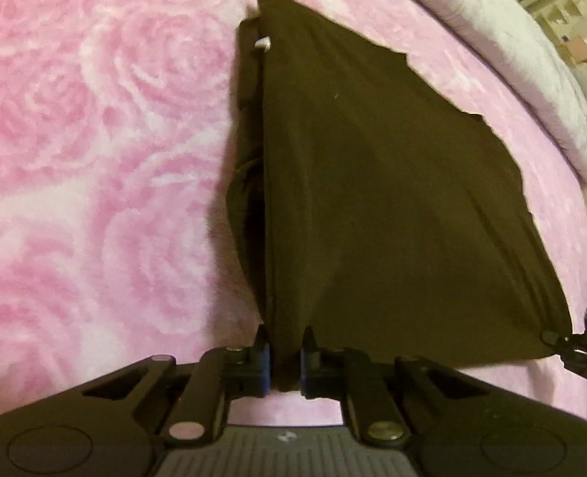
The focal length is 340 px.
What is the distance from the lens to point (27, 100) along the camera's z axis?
133 millimetres

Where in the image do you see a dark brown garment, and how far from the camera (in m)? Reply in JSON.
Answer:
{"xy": [375, 198], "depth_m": 0.232}

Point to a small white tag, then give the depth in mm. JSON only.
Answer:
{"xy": [262, 44], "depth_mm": 212}

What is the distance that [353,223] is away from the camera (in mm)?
218

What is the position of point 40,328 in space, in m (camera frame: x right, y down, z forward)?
(-0.115, 0.039, 0.116)

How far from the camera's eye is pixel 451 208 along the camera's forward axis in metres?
0.28

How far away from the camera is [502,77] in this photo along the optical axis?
63.7 cm

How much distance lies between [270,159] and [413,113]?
192 mm

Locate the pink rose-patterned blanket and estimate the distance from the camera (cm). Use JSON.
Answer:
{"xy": [66, 167], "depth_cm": 14.1}

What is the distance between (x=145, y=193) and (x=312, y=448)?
0.15 metres

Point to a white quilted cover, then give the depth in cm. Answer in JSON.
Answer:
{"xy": [521, 53], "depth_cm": 56.2}

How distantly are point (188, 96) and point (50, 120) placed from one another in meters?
0.09

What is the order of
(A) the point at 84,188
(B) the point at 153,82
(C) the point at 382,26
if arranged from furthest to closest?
1. (C) the point at 382,26
2. (B) the point at 153,82
3. (A) the point at 84,188

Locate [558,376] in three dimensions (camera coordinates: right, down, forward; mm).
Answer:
(495, 248, 438)

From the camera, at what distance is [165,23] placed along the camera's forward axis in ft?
0.64

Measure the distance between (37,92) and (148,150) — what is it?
8.2 cm

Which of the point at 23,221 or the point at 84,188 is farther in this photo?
the point at 84,188

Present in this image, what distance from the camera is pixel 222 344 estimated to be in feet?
0.54

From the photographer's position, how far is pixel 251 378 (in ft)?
0.30

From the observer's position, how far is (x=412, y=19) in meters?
0.43

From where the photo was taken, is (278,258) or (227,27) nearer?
(278,258)
